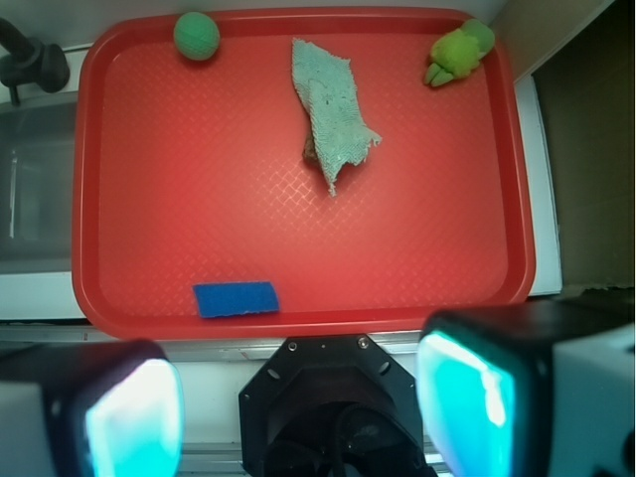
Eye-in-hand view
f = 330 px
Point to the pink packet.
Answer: No pink packet in view, so I can't say.
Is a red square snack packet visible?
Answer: no
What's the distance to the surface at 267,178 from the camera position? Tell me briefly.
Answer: That's 29.5 cm.
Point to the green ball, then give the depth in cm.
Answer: 197,37, 28.2 cm
